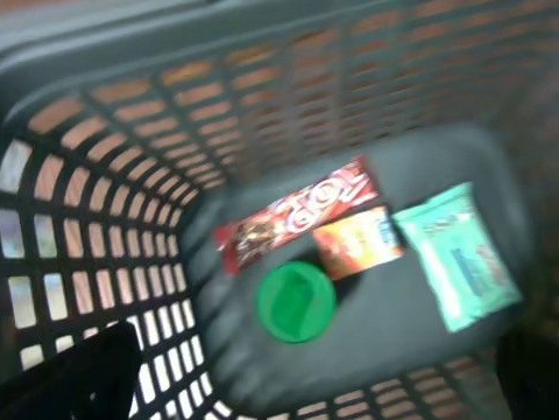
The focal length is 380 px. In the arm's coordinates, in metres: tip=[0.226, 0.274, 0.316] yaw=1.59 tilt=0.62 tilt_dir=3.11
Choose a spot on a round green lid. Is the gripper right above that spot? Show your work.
Round green lid: at (295, 300)
Where the gripper would land: (304, 296)
Error right in the image ≈ -0.008 m
Error up in the image ≈ -0.003 m
Image right, in the arm's axes = (cos(yaw), sin(yaw)) = (cos(1.59), sin(1.59)) = (-0.019, 1.000)
Image up, in the arm's axes = (-sin(yaw), cos(yaw)) = (-1.000, -0.019)
Move = error right * image right + error up * image up = -0.008 * (-0.019, 1.000) + (-0.003) * (-1.000, -0.019) = (0.003, -0.008) m
Target = tip + move = (0.226, 0.274) + (0.003, -0.008) = (0.229, 0.266) m
Length of the move = sqrt(0.003^2 + (-0.008)^2) = 0.009 m
Lined up (within 0.02 m)? 0.009 < 0.02, so yes
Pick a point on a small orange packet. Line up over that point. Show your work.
Small orange packet: at (356, 243)
Where the gripper would land: (304, 296)
Error right in the image ≈ 0.050 m
Error up in the image ≈ 0.047 m
Image right, in the arm's axes = (cos(yaw), sin(yaw)) = (cos(1.59), sin(1.59)) = (-0.019, 1.000)
Image up, in the arm's axes = (-sin(yaw), cos(yaw)) = (-1.000, -0.019)
Move = error right * image right + error up * image up = 0.050 * (-0.019, 1.000) + 0.047 * (-1.000, -0.019) = (-0.048, 0.049) m
Target = tip + move = (0.226, 0.274) + (-0.048, 0.049) = (0.178, 0.323) m
Length of the move = sqrt((-0.048)^2 + 0.049^2) = 0.069 m
Already lined up (within 0.02 m)? 0.069 >= 0.02, so no
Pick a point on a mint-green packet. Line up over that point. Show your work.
Mint-green packet: at (460, 257)
Where the gripper would land: (304, 296)
Error right in the image ≈ 0.152 m
Error up in the image ≈ 0.035 m
Image right, in the arm's axes = (cos(yaw), sin(yaw)) = (cos(1.59), sin(1.59)) = (-0.019, 1.000)
Image up, in the arm's axes = (-sin(yaw), cos(yaw)) = (-1.000, -0.019)
Move = error right * image right + error up * image up = 0.152 * (-0.019, 1.000) + 0.035 * (-1.000, -0.019) = (-0.038, 0.151) m
Target = tip + move = (0.226, 0.274) + (-0.038, 0.151) = (0.188, 0.425) m
Length of the move = sqrt((-0.038)^2 + 0.151^2) = 0.156 m
Already lined up (within 0.02 m)? 0.156 >= 0.02, so no
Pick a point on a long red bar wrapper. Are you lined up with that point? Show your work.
Long red bar wrapper: at (295, 215)
Where the gripper would land: (304, 296)
Error right in the image ≈ -0.011 m
Error up in the image ≈ 0.076 m
Image right, in the arm's axes = (cos(yaw), sin(yaw)) = (cos(1.59), sin(1.59)) = (-0.019, 1.000)
Image up, in the arm's axes = (-sin(yaw), cos(yaw)) = (-1.000, -0.019)
Move = error right * image right + error up * image up = -0.011 * (-0.019, 1.000) + 0.076 * (-1.000, -0.019) = (-0.076, -0.012) m
Target = tip + move = (0.226, 0.274) + (-0.076, -0.012) = (0.150, 0.262) m
Length of the move = sqrt((-0.076)^2 + (-0.012)^2) = 0.077 m
Lined up (within 0.02 m)? 0.077 >= 0.02, so no
